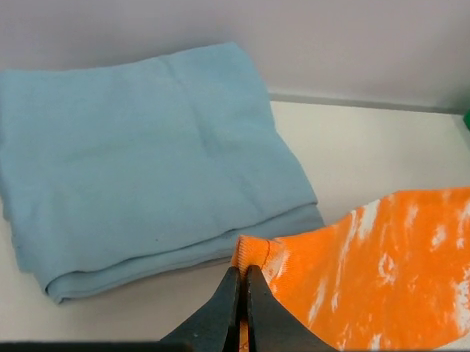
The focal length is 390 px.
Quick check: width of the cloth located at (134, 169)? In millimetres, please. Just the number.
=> 333
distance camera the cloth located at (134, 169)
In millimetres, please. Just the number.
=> 428
